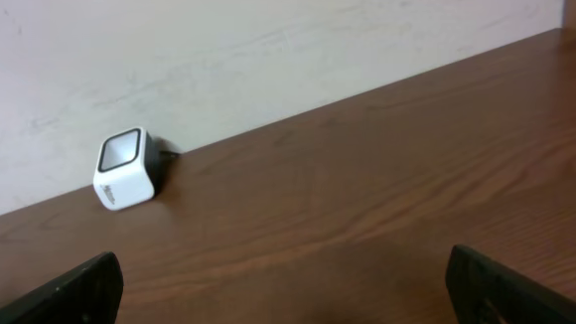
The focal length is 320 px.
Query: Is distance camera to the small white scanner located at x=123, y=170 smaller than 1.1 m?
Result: Yes
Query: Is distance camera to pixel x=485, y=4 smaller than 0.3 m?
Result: No
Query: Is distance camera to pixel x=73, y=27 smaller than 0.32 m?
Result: No
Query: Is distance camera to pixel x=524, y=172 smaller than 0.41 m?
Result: Yes
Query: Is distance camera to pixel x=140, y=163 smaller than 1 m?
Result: Yes
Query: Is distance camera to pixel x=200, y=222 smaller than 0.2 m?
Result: No
